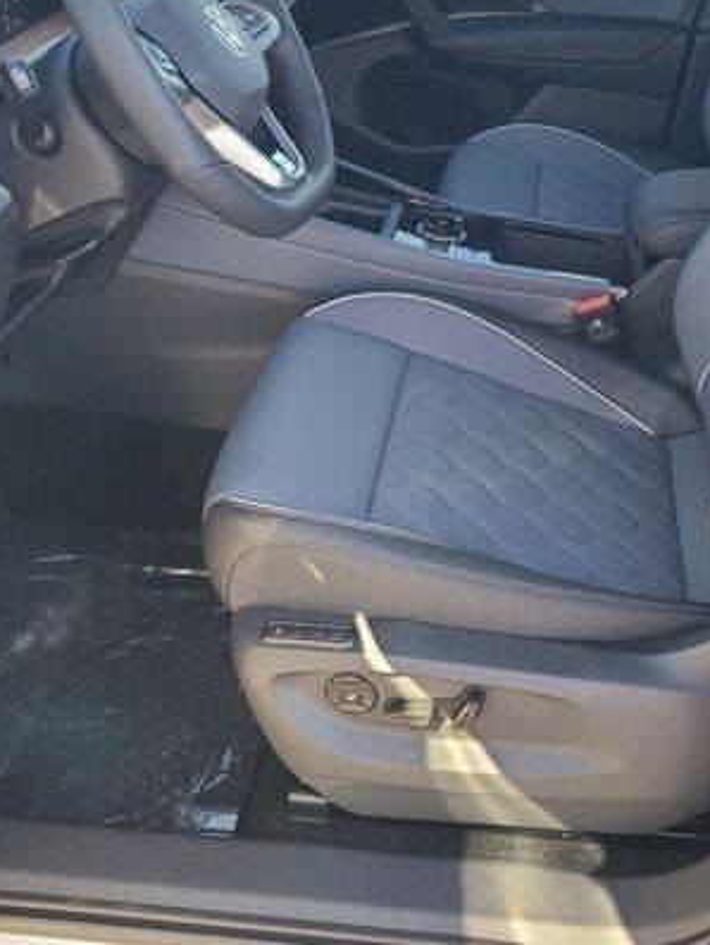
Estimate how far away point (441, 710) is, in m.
0.923
